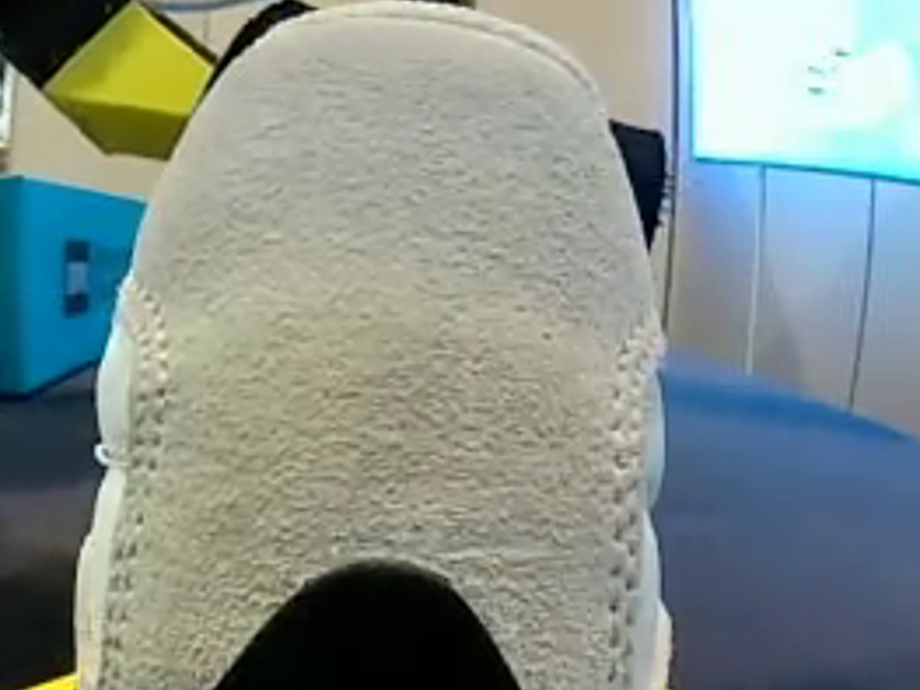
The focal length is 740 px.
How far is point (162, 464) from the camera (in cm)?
7.9
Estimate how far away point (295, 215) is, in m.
0.08
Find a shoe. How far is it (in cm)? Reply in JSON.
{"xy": [386, 337], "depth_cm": 7.9}
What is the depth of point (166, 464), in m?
0.08
